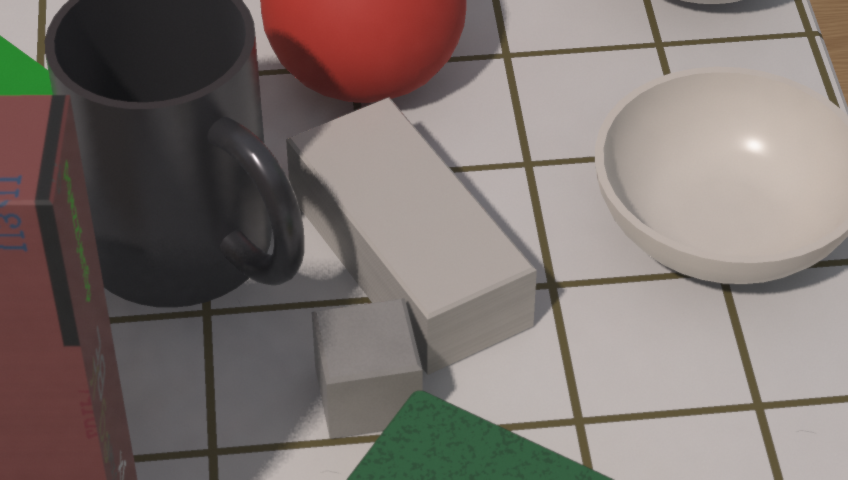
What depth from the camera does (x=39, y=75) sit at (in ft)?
2.52

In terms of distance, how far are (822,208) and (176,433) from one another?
23.7cm

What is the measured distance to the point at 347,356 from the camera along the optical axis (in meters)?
0.64

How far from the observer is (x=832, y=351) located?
2.221 feet

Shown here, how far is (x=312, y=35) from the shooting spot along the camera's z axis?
0.71 m

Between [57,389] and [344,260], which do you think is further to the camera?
[344,260]

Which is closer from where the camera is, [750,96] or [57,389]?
[57,389]

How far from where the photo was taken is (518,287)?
66.3 cm

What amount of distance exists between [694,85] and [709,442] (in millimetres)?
142

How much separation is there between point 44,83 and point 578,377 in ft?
0.79

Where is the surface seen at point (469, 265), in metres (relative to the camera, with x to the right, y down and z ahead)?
(0.015, 0.008, 0.662)

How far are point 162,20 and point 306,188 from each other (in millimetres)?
77

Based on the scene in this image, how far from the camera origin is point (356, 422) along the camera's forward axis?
647 millimetres

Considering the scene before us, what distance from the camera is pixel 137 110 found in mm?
623

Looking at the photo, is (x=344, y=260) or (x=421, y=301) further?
(x=344, y=260)

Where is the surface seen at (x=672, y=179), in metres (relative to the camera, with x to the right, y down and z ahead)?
(0.089, -0.022, 0.726)

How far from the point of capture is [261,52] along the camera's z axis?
0.78 meters
